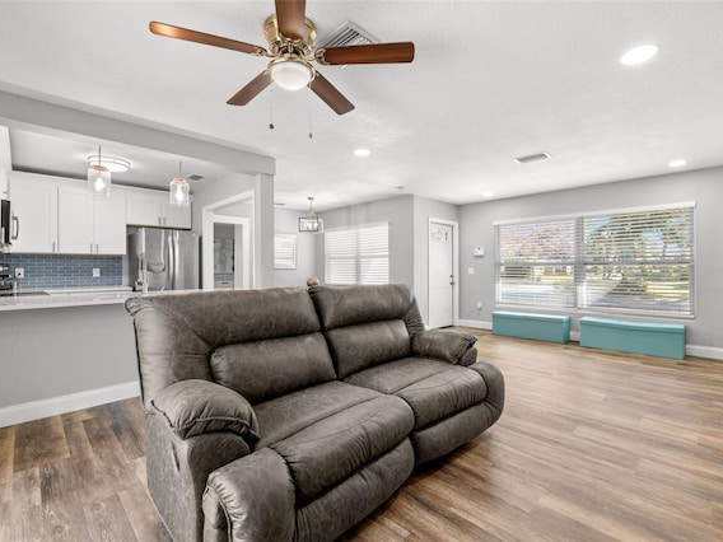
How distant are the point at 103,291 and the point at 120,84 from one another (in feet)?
11.7

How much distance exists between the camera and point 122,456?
2246 millimetres

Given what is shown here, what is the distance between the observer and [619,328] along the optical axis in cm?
496

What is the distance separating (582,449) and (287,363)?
6.63 ft

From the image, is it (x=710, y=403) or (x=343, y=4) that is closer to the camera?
(x=343, y=4)

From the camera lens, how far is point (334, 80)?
8.15 ft

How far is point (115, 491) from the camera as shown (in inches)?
74.2

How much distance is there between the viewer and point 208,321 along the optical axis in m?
1.87

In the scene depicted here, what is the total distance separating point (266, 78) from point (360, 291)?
1.52 meters

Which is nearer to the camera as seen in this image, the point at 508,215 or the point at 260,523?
the point at 260,523

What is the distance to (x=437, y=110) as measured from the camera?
9.68 feet

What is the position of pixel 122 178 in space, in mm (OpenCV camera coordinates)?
(-3451, -1332, 5051)

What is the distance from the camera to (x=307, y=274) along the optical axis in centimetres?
816

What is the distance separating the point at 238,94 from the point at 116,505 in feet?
7.58

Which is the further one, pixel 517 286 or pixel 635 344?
pixel 517 286

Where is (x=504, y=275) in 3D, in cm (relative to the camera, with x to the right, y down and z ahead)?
(268, 9, 663)

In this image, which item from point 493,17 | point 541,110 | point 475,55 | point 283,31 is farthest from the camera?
point 541,110

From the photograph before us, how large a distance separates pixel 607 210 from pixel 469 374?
4.59 meters

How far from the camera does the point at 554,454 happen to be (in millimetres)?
2277

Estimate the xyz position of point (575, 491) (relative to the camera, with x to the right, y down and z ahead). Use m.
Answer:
(1.15, 1.19, 1.91)

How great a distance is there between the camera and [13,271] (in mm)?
4593

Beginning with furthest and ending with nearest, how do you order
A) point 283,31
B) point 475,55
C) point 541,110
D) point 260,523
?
point 541,110
point 475,55
point 283,31
point 260,523

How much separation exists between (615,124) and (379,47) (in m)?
2.76
